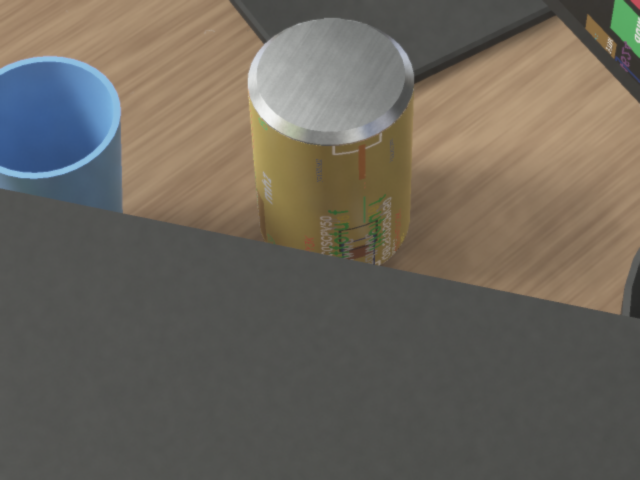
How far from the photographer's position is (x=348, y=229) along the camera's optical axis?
0.832 metres

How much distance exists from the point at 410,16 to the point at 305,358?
1.630 ft

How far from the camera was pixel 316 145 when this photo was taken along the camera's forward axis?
0.782 metres

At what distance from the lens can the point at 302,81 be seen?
0.797 m

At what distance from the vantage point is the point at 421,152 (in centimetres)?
91.3

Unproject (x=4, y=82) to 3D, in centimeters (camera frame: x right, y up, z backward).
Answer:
(-14.2, 7.1, -81.0)

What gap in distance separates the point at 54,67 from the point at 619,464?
42.3 cm

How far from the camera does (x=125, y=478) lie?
463mm

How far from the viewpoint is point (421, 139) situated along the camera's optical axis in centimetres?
91.8

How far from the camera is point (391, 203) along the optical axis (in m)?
0.835

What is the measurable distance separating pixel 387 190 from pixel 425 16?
0.537 ft

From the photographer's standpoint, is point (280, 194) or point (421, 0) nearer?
point (280, 194)

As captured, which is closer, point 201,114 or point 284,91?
point 284,91

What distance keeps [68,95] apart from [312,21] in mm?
116

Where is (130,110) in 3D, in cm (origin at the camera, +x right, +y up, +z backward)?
(-9.8, 6.7, -93.3)

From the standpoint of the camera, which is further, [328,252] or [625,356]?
[328,252]

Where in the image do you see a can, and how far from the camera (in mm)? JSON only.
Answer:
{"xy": [333, 139], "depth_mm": 781}

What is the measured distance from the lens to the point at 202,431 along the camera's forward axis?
471mm
